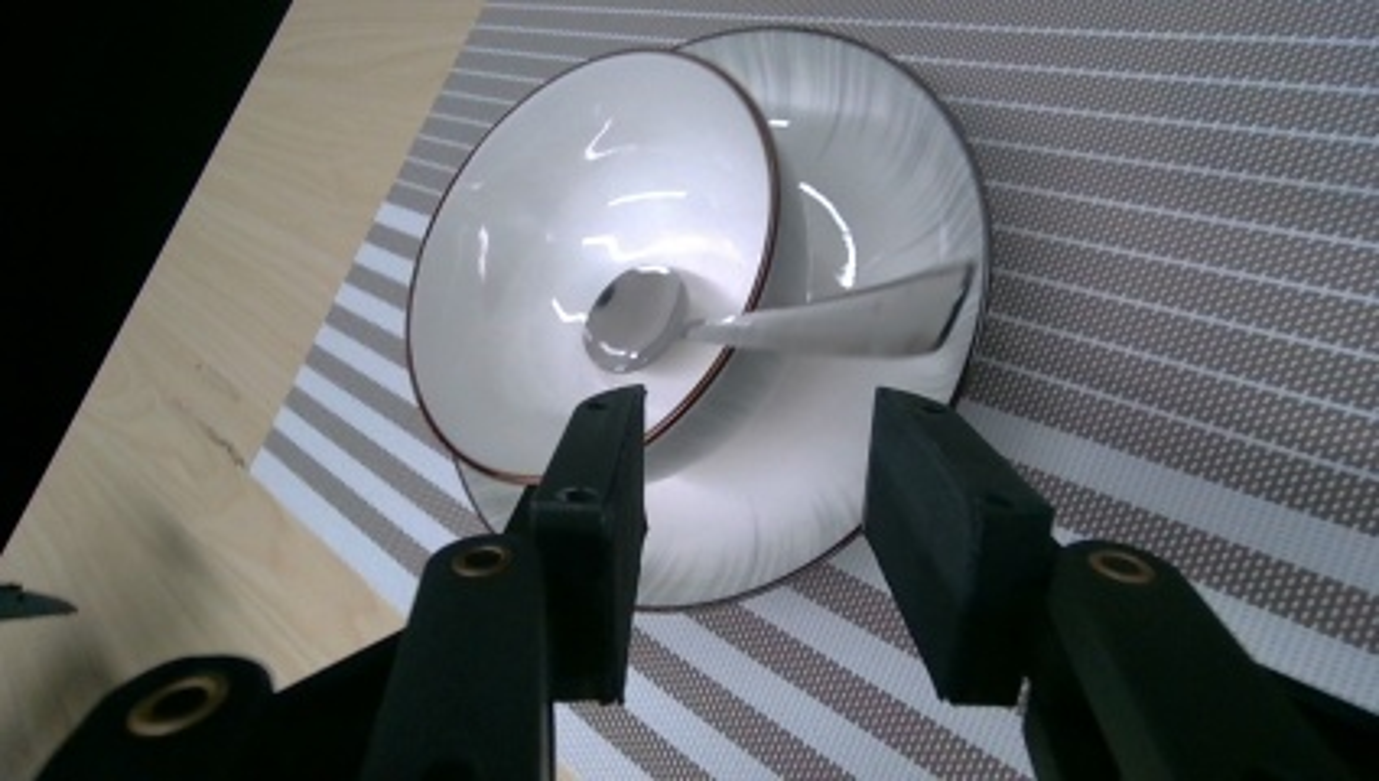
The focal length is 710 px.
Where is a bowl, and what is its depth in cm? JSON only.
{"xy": [616, 180], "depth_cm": 20.7}
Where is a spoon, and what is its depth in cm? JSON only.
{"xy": [635, 307], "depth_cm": 20.4}
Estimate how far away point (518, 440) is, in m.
0.185
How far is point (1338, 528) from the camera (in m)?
0.149
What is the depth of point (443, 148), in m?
0.344
